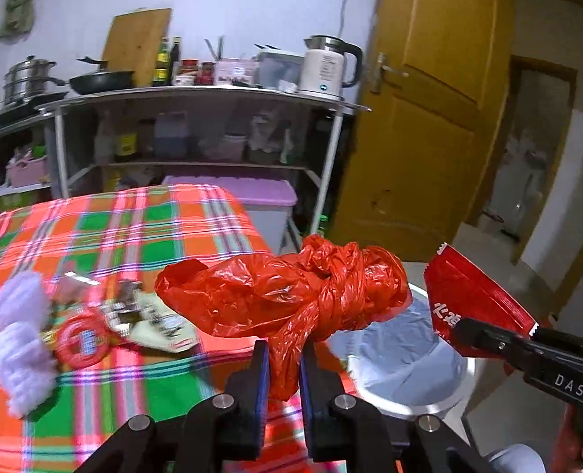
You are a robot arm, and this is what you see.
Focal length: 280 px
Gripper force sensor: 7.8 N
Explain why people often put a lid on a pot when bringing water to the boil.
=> A lid traps heat and steam, so the water boils faster.
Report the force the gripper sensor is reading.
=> 7.8 N
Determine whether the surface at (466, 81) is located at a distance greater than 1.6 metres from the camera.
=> Nope.
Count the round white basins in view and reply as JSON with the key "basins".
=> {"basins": 1}
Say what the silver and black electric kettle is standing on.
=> The kettle is standing on the top of the metal-framed shelf unit.
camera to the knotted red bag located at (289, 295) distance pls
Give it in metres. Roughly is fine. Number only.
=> 0.12
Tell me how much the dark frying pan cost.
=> Can't tell its price from a photo.
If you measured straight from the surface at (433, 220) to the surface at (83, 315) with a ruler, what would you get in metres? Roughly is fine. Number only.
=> 1.53
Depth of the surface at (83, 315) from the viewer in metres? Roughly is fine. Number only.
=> 0.16
